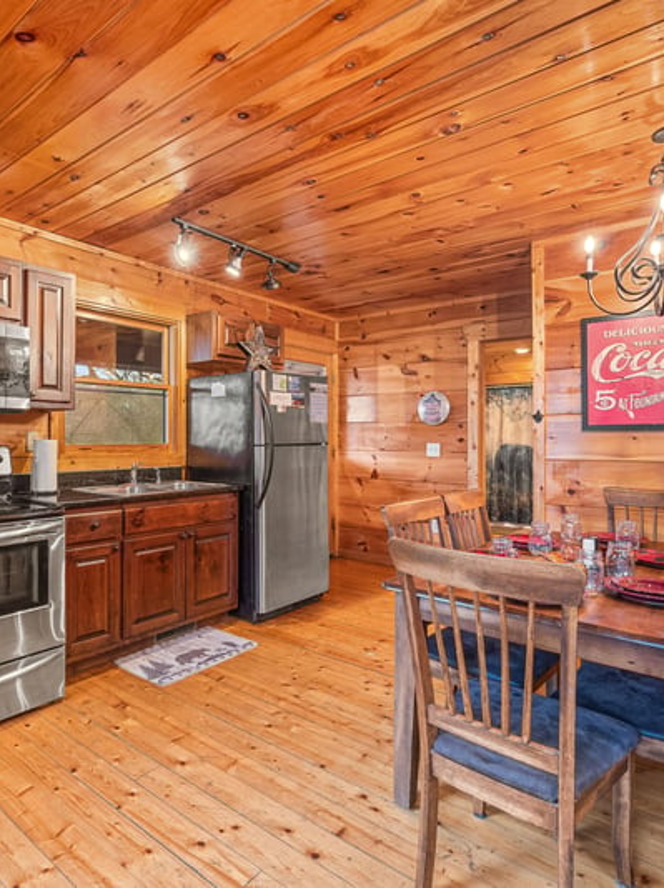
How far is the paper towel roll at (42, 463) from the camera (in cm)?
328.1
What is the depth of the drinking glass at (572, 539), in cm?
228.3
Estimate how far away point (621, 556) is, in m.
1.944
